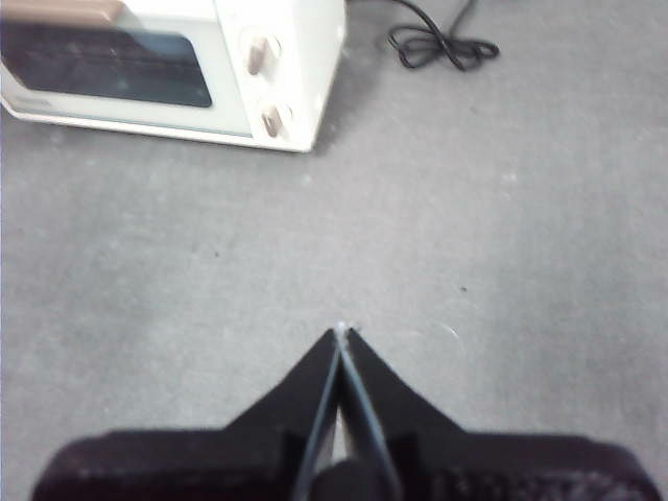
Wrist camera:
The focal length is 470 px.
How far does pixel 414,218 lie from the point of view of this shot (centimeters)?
It's 49.2 cm away.
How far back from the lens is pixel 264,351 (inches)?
The camera is 16.7 in from pixel 264,351.
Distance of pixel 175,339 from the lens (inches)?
Pixel 175,339 sits about 17.0 in away.
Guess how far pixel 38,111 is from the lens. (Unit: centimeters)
Roughly 53.7 cm from the viewpoint.
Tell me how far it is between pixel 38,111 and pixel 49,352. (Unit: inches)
They're about 11.2 in apart.
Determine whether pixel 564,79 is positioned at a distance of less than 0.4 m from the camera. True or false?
False
